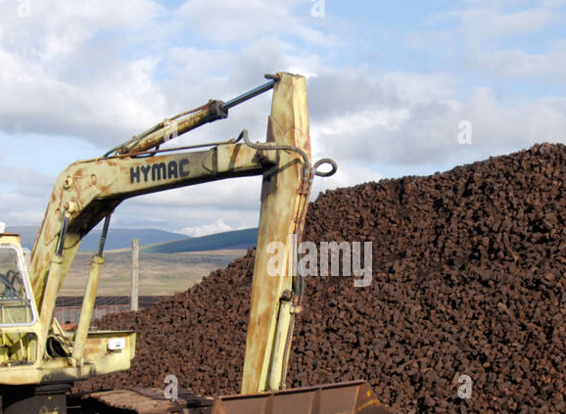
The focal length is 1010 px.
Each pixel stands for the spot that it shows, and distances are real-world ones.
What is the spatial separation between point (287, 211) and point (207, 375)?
23.6 feet

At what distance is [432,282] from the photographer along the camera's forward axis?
16676 mm

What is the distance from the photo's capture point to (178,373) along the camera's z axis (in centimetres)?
1691

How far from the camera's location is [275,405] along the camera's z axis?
31.6 ft

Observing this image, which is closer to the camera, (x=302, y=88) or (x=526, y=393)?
(x=302, y=88)

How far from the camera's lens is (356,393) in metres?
10.2

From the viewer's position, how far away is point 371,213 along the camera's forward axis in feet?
66.8

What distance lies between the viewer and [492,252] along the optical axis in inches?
663

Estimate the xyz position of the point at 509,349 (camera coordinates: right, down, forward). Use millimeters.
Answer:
(3046, 1914, 13338)

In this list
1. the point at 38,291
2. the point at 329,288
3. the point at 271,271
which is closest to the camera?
the point at 271,271

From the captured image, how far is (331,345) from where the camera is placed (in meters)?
15.4

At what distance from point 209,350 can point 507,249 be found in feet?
17.7

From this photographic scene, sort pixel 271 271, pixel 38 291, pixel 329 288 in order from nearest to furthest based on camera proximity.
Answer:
1. pixel 271 271
2. pixel 38 291
3. pixel 329 288

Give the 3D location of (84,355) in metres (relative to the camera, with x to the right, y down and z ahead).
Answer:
(-2.35, 1.76, 11.91)

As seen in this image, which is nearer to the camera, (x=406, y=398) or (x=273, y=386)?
(x=273, y=386)

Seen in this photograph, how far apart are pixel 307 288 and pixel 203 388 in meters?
3.37

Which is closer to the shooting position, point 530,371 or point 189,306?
point 530,371

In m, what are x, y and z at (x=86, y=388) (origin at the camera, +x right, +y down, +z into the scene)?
(-3.78, 3.48, 19.29)

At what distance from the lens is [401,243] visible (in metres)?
18.8

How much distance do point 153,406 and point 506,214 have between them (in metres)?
8.51

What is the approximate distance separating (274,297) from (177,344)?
951 cm

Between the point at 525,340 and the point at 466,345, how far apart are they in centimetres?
82

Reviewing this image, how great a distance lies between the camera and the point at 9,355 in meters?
11.1
